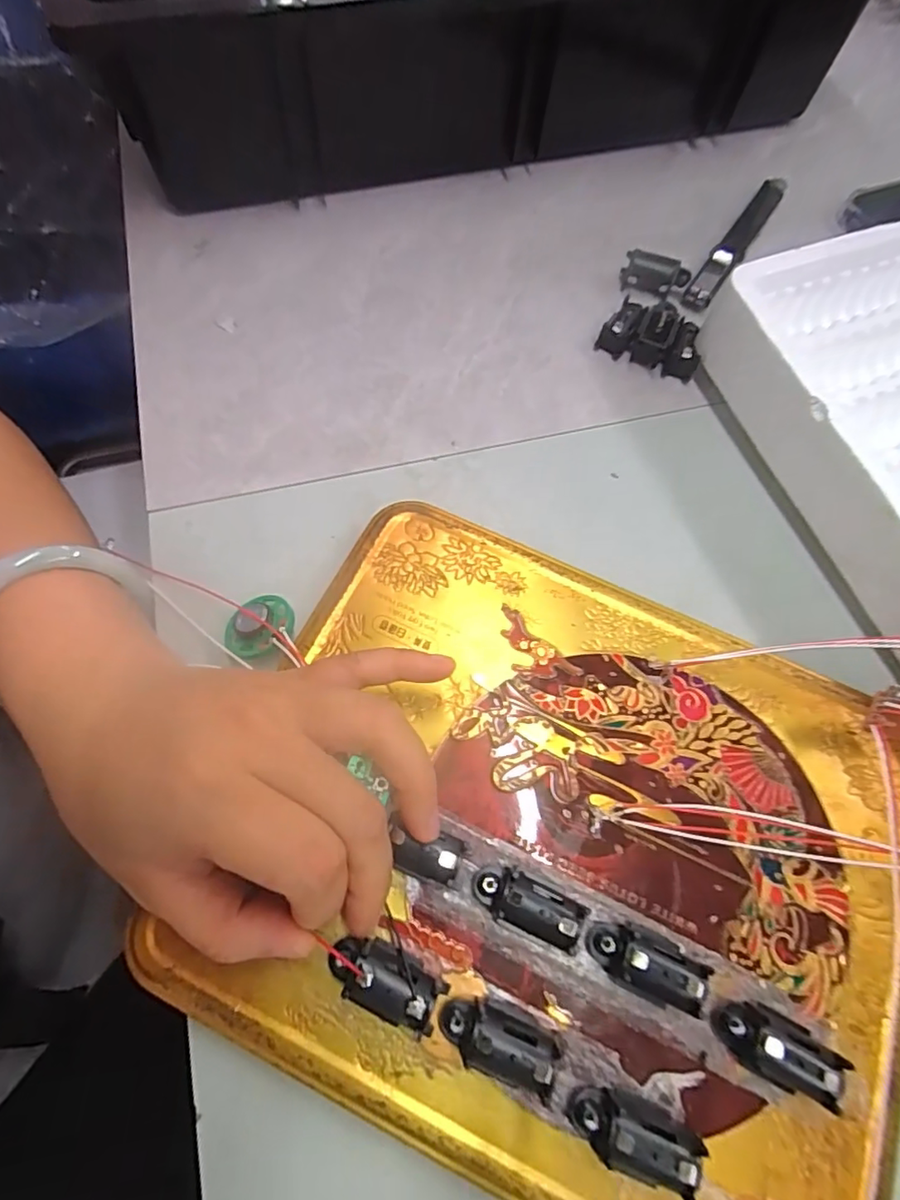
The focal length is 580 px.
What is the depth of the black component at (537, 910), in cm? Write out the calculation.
Edge pixels: (473, 878), (581, 930)
Physical span ≈ 3.8 cm
Span in pixels = √((581 - 473)² + (930 - 878)²) = 120 px
Depth = focal length × physical span / span in pixels = 580 × 3.8 / 120 = 18.4 cm
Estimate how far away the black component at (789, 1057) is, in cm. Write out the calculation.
Edge pixels: (711, 1012), (844, 1091)
Physical span ≈ 4.6 cm
Span in pixels = √((844 - 711)² + (1091 - 1012)²) = 155 px
Depth = focal length × physical span / span in pixels = 580 × 4.6 / 155 = 17.2 cm
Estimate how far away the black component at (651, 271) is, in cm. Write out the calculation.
Edge pixels: (622, 268), (687, 284)
Physical span ≈ 3.6 cm
Span in pixels = √((687 - 622)² + (284 - 268)²) = 67 px
Depth = focal length × physical span / span in pixels = 580 × 3.6 / 67 = 31.2 cm
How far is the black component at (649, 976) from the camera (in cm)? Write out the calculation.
Edge pixels: (585, 937), (708, 992)
Physical span ≈ 4.1 cm
Span in pixels = √((708 - 585)² + (992 - 937)²) = 135 px
Depth = focal length × physical span / span in pixels = 580 × 4.1 / 135 = 17.6 cm
